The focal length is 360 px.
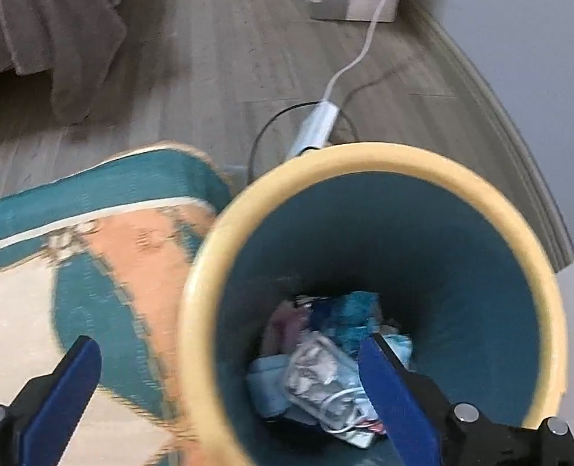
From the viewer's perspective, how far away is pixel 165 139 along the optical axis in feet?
1.927

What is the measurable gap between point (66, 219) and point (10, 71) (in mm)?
883

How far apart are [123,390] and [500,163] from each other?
0.702 meters

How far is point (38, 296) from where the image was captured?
0.213m

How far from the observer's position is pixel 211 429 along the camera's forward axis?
157mm

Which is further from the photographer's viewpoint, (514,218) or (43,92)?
(43,92)

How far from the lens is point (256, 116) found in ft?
2.028

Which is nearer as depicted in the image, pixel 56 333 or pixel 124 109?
pixel 56 333

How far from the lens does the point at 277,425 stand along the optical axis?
330mm

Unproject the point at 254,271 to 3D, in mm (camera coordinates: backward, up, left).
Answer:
(-244, -26, 22)

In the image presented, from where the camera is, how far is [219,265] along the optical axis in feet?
0.653

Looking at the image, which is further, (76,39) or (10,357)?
(76,39)

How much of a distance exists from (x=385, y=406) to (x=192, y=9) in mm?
1023

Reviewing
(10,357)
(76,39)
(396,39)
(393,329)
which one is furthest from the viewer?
(396,39)

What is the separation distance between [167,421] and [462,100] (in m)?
0.789

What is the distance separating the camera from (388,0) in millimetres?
748

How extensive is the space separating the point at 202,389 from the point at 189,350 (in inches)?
0.88

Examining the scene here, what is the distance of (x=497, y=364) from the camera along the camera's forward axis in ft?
0.788

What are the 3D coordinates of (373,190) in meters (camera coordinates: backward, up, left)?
(-0.259, 0.031, -0.064)

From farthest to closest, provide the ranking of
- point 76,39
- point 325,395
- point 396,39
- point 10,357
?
point 396,39 > point 76,39 > point 325,395 > point 10,357

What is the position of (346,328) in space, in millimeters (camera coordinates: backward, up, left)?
(-350, -95, -62)

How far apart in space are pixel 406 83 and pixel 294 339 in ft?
1.958

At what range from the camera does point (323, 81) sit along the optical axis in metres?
0.674
